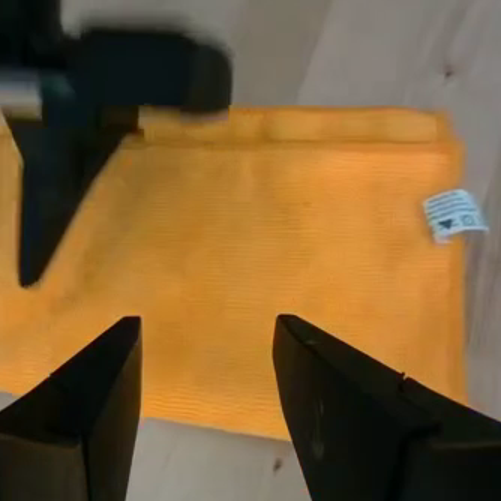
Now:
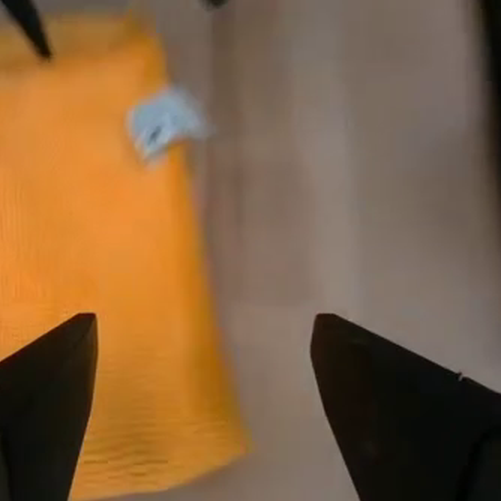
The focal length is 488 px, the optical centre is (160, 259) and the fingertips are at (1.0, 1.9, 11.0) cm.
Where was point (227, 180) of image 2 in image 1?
[487, 268]
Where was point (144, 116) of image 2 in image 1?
[440, 206]
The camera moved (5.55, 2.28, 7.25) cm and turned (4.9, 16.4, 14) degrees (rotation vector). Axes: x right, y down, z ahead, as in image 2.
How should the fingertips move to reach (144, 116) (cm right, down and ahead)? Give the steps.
In image 1: (440, 206)
Lens distortion: small
With the camera's turn undone = (440, 206) rotated by (-4.9, -16.4, -14) degrees = (263, 208)
Shift in x = 263 - 144 = 119 px
Pixels from centre = 263 - 160 = 103 px
Depth = (focal length * move right - pixels from centre * move ahead) / shift = (488 * 5.55 - 103 * 7.25) / 119 = (2708.4 - 746.75) / 119 = 1961.65 / 119 = 16.5 cm
Right of the camera = (x - centre x) * depth / focal length = (144 - 160) * 16.5 / 488 = -0.5 cm
Down from the camera = (y - centre y) * depth / focal length = (116 - 259) * 16.5 / 488 = -4.8 cm
From the fingertips = (right, down, depth) - fingertips = (-0.5, -4.8, 16.5) - (1.0, 1.9, 11.0) = (-1.5, -6.7, 5.5) cm
Between the fingers? no
